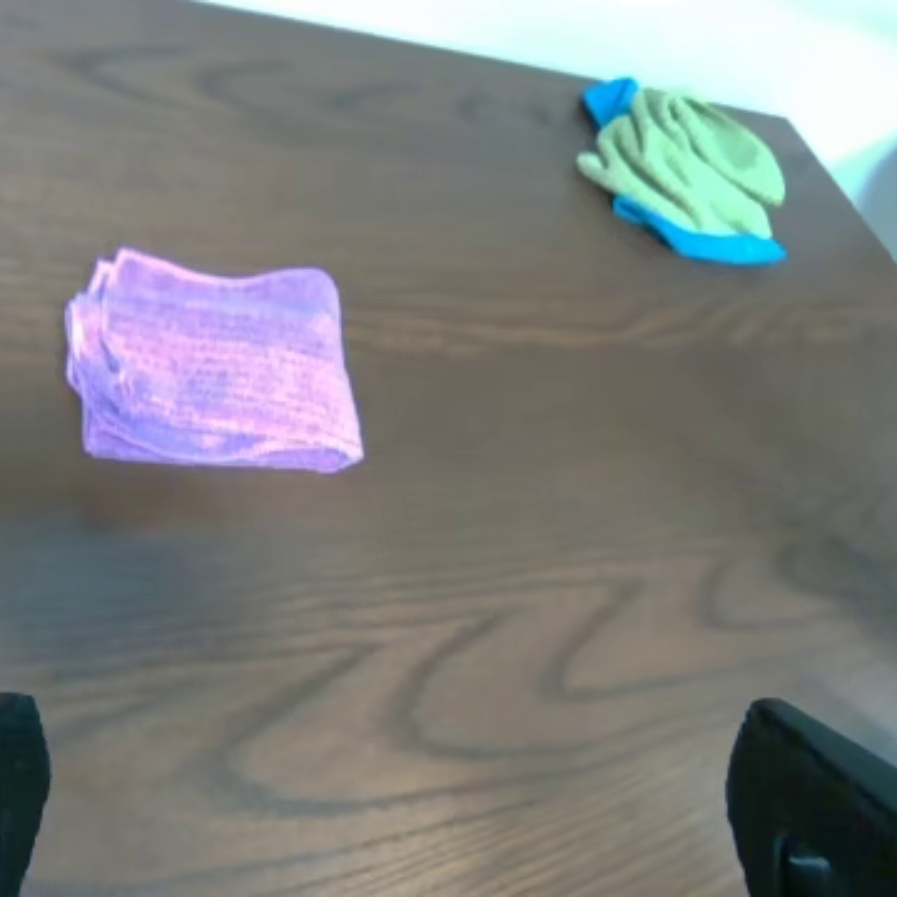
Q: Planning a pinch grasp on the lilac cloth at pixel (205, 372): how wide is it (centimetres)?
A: 14cm
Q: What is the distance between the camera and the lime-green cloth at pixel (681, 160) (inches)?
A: 29in
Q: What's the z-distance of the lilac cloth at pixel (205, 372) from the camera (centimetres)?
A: 40cm
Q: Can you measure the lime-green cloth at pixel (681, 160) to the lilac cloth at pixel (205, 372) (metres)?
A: 0.53m
